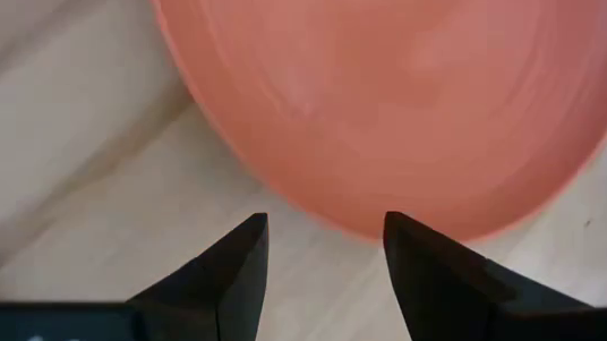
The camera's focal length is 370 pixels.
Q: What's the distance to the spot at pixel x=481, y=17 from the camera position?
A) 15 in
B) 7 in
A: B)
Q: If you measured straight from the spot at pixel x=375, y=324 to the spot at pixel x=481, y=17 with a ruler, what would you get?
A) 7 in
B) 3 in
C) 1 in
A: A)
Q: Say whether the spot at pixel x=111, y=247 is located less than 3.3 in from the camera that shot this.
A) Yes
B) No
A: B)
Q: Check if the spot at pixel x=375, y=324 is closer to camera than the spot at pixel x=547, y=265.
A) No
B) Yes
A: B)
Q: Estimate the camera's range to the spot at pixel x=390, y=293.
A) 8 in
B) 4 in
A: A)
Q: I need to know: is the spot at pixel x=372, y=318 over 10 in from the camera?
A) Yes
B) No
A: B)
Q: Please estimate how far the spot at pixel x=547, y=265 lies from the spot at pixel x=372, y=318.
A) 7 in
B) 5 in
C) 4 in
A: B)
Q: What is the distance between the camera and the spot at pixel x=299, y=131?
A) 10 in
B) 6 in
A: B)
